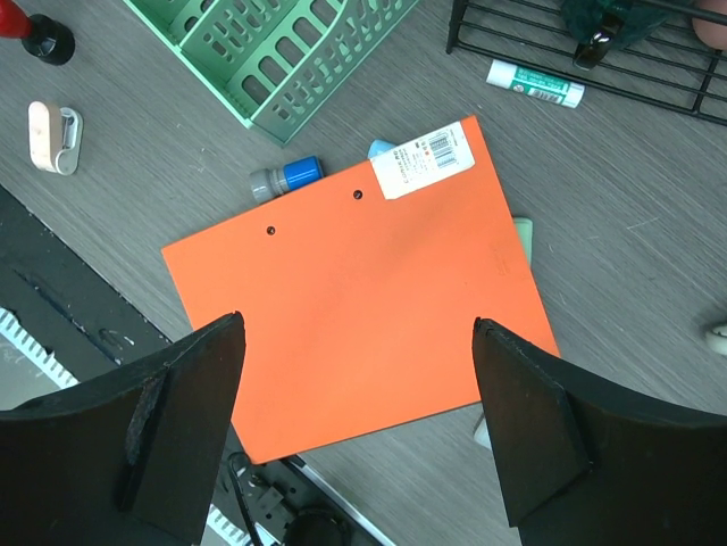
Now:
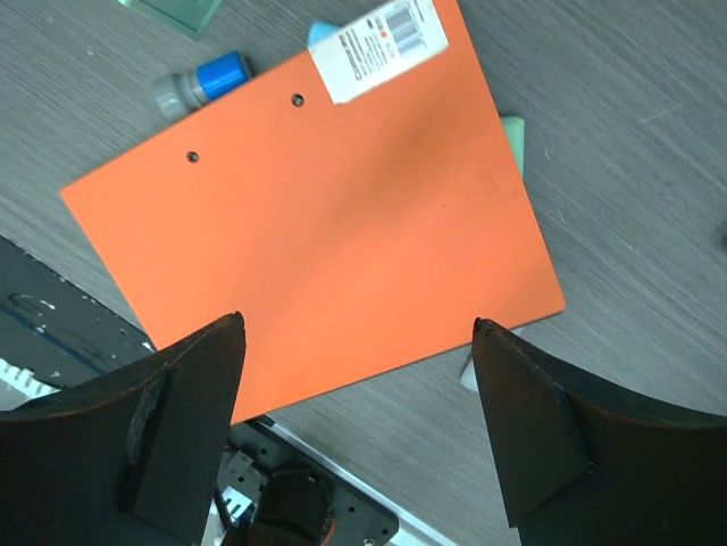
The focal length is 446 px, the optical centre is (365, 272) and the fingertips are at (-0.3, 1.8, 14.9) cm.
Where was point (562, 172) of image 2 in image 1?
[564, 263]
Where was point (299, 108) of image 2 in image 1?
[358, 200]
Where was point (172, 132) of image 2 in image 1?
[257, 211]
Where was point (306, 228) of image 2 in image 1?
[352, 292]
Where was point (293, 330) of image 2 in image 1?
[332, 377]
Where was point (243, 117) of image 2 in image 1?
[315, 204]
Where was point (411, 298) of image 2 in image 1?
[434, 357]
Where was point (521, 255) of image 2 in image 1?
[527, 327]
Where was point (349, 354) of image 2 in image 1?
[378, 403]
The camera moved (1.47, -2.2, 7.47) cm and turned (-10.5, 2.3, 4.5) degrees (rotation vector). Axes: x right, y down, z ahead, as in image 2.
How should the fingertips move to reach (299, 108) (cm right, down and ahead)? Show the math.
Match in image 1: (358, 200)
Lens distortion: small
With the camera's turn undone = (358, 200) rotated by (10.5, -2.3, -4.5) degrees = (330, 114)
Shift in x = 330 - 299 = 31 px
Pixels from centre = 330 - 365 = -35 px
Depth = (focal length · move right - pixels from centre · move ahead) / shift = (446 · 1.47 - (-35) · 7.47) / 31 = (655.62 - (-261.45)) / 31 = 917.07 / 31 = 29.6 cm
Right of the camera = (x - centre x) · depth / focal length = (299 - 365) · 29.6 / 446 = -4.4 cm
Down from the camera = (y - centre y) · depth / focal length = (108 - 272) · 29.6 / 446 = -10.9 cm
From the fingertips = (right, down, depth) - fingertips = (-4.4, -10.9, 29.6) - (-0.3, 1.8, 14.9) = (-4.1, -12.7, 14.7) cm
Is that point where the fingertips would close? no
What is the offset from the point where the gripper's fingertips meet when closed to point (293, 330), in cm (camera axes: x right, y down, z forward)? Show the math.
Match in image 1: (332, 377)
Lens distortion: small
With the camera's turn undone = (332, 377) rotated by (10.5, -2.3, -4.5) degrees = (320, 297)
Shift in y = 297 - 330 = -33 px
Pixels from centre = 297 - 272 = 25 px
Depth = (focal length · move down - pixels from centre · move ahead) / shift = (446 · (-2.2) - 25 · 7.47) / (-33) = (-981.2 - 186.75) / (-33) = -1167.95 / (-33) = 35.4 cm
Right of the camera = (x - centre x) · depth / focal length = (293 - 365) · 35.4 / 446 = -5.7 cm
Down from the camera = (y - centre y) · depth / focal length = (330 - 272) · 35.4 / 446 = 4.6 cm
From the fingertips = (right, down, depth) - fingertips = (-5.7, 4.6, 35.4) - (-0.3, 1.8, 14.9) = (-5.4, 2.8, 20.5) cm
Is that point where the fingertips would close? no
